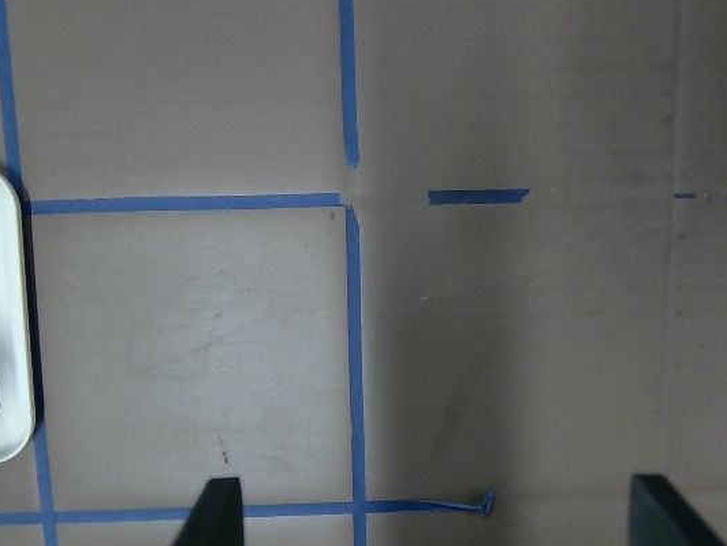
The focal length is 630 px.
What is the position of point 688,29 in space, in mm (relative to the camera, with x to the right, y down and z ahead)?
(232, -174, 436)

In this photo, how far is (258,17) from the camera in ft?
1.439

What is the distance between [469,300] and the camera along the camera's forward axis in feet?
1.543

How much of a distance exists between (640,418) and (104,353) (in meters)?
0.410

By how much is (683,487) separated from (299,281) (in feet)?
1.124

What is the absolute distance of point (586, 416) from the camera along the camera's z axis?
48.4cm

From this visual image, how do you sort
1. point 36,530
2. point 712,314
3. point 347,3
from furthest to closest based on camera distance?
point 36,530 → point 712,314 → point 347,3

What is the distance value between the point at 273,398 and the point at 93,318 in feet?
0.476

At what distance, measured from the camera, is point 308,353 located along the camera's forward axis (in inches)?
18.85

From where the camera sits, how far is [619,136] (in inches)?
17.66

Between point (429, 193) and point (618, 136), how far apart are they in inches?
5.64

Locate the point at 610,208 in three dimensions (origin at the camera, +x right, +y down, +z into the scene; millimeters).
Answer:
(182, -47, 457)

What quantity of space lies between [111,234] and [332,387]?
0.646 feet

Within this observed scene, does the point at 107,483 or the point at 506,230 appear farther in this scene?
the point at 107,483

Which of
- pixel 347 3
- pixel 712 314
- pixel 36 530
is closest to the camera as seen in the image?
pixel 347 3

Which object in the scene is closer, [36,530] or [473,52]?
[473,52]

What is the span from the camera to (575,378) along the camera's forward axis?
47.9 centimetres

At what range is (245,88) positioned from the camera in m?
0.447

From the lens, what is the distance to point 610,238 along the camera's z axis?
1.513 ft

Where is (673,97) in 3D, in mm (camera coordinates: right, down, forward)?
(224, -127, 444)

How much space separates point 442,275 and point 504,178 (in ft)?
0.278

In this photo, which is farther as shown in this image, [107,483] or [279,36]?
[107,483]

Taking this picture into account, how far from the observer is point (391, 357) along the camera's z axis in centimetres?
47.9
